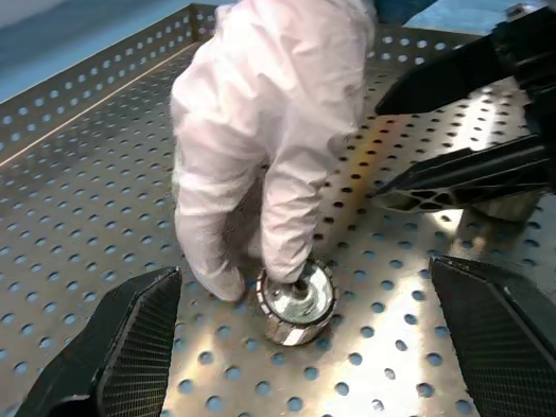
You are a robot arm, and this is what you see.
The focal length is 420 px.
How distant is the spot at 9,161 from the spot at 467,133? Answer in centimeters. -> 35.1 cm
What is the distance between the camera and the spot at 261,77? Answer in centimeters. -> 14.6 cm
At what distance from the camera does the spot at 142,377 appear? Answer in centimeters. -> 7.4 cm
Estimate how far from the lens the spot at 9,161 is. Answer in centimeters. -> 31.8 cm
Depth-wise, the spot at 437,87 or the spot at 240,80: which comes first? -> the spot at 240,80
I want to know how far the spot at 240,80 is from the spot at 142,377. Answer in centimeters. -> 10.6 cm
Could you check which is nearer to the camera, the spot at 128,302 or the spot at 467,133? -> the spot at 128,302
